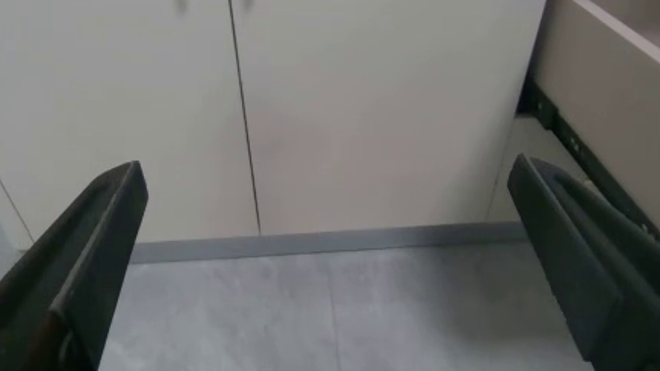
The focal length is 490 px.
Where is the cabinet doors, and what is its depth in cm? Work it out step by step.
Location: (264, 55)
Endpoints: (242, 75), (523, 75)
Size in the image = 523 - 242 = 281 px
True size ≈ 40.4 cm
Depth = focal length × true size / size in the image = 490 × 40.4 / 281 = 70.4 cm
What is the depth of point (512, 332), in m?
0.85
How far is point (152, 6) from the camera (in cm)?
60.9
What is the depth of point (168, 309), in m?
0.91
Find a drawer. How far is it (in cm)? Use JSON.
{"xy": [651, 77], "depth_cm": 49.4}
